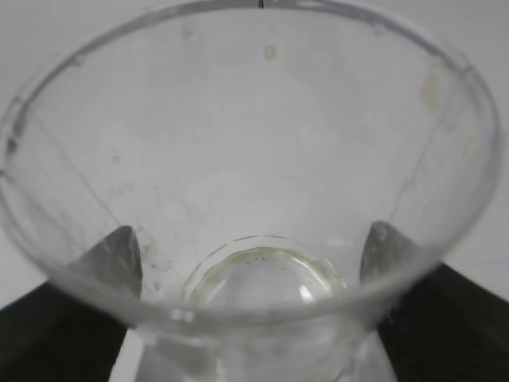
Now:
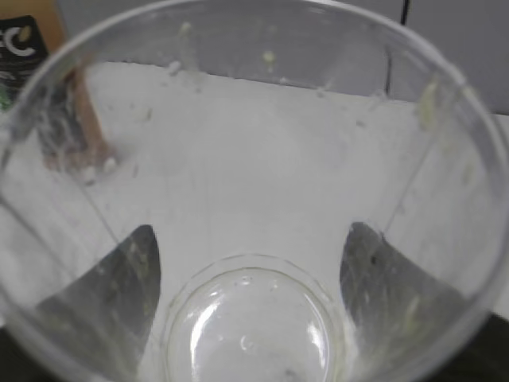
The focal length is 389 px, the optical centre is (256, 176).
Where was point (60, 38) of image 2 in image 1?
out of view
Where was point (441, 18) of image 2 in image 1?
out of view
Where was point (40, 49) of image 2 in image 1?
out of view
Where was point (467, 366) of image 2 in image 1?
on the gripper
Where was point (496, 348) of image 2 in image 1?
on the gripper
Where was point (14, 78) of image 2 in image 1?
out of view
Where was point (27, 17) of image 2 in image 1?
out of view
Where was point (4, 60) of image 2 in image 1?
out of view
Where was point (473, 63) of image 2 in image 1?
out of view
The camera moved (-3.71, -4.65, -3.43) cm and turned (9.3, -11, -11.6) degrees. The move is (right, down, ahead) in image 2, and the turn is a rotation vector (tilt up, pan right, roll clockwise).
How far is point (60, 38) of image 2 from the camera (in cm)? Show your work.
Same point in image 1: out of view, so can't triangulate
Depth by eye ≈ 25.0 cm
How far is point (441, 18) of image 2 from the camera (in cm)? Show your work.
Same point in image 1: out of view, so can't triangulate
Depth by eye ≈ 32.3 cm
